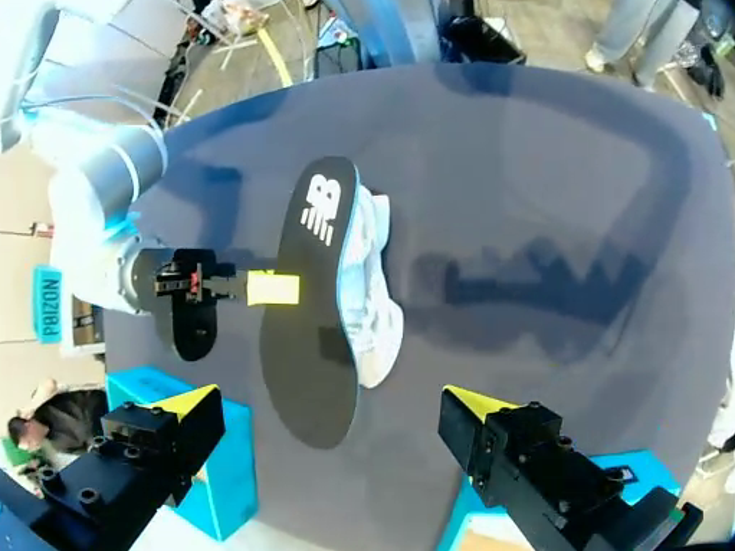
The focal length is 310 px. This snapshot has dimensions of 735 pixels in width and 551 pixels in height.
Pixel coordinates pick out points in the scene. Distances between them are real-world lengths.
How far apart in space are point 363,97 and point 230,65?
1809 millimetres

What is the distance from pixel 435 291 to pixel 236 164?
0.446 m

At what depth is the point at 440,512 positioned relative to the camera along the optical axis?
0.403 metres

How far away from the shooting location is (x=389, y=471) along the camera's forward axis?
43.5 cm

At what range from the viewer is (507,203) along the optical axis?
401mm

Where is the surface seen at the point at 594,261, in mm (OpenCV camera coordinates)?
(340, -21, 359)

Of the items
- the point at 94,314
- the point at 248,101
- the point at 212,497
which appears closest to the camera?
the point at 212,497

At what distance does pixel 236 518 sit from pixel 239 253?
21.89 inches

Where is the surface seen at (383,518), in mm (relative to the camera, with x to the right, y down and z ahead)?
(44, 449, 431)

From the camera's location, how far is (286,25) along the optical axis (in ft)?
4.753

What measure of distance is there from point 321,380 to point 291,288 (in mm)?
79

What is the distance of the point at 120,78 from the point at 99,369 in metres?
2.258

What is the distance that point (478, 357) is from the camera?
16.02 inches

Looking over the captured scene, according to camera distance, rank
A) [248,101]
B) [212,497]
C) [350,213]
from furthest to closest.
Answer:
[248,101]
[212,497]
[350,213]

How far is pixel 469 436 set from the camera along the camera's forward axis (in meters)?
0.082

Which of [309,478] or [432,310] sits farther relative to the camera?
[309,478]

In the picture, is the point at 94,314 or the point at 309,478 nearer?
the point at 309,478

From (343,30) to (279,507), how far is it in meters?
1.522

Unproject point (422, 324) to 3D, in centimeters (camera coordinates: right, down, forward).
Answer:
(8.0, 7.0, 43.3)

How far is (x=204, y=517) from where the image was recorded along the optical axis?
0.439 m

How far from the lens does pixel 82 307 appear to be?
1.115 m

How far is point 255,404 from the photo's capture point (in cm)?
51.4

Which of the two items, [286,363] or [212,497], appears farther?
[212,497]
